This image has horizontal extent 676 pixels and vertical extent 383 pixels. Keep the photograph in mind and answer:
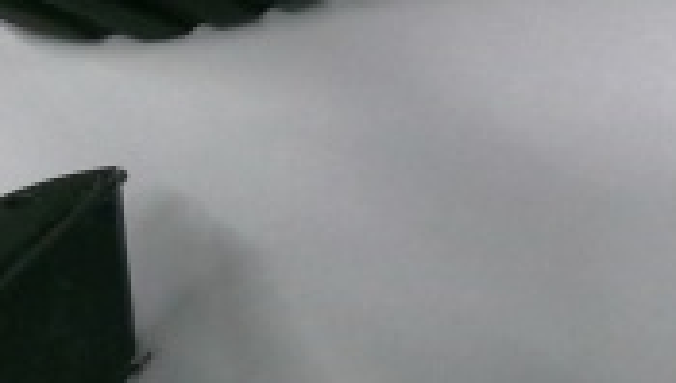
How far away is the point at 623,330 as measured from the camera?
0.098 meters

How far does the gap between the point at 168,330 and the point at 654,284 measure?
5.7 cm

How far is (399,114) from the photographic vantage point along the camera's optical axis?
112mm

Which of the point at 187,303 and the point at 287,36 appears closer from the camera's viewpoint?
the point at 187,303

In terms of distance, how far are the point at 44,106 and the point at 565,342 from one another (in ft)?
0.247

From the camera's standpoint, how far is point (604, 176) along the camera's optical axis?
0.106 meters

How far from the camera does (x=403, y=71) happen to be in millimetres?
115

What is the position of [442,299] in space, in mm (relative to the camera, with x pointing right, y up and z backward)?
(13, -13, -102)

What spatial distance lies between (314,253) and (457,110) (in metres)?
0.027

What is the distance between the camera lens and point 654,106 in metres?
0.109

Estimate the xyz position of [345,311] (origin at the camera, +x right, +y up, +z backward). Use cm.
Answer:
(0.1, -1.4, -10.3)

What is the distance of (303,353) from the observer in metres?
0.101

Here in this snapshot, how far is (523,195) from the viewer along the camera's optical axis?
0.347ft

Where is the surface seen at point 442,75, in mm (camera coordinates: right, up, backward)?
(15, 16, -114)

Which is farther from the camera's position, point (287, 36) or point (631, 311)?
point (287, 36)

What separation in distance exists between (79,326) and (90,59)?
56mm

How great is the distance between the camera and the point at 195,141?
11.4 cm

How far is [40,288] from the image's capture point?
0.224 feet

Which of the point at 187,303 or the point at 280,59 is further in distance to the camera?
the point at 280,59

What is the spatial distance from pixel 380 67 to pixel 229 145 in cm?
2.3
